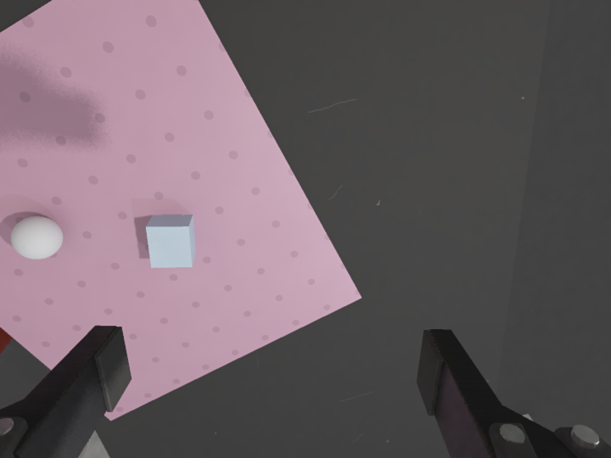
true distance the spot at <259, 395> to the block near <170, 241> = 26 cm
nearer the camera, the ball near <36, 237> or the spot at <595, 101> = the ball near <36, 237>
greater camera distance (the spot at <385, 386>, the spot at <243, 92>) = the spot at <385, 386>
